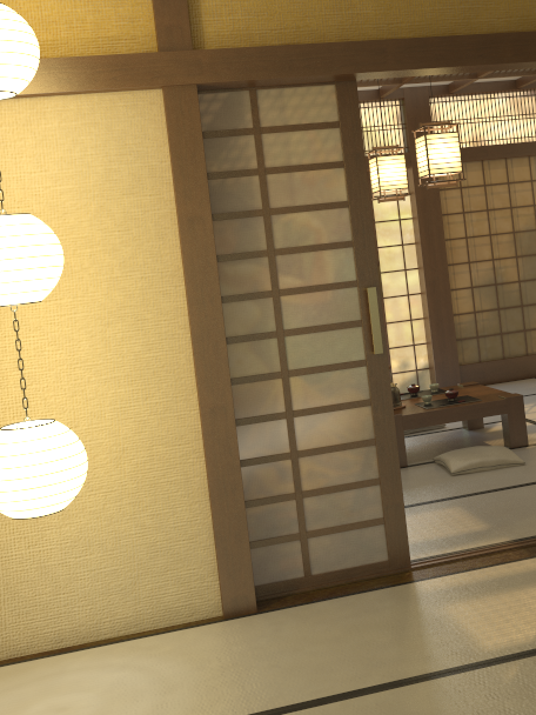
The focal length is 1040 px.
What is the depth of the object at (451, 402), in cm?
724.4
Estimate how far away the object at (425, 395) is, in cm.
778.0
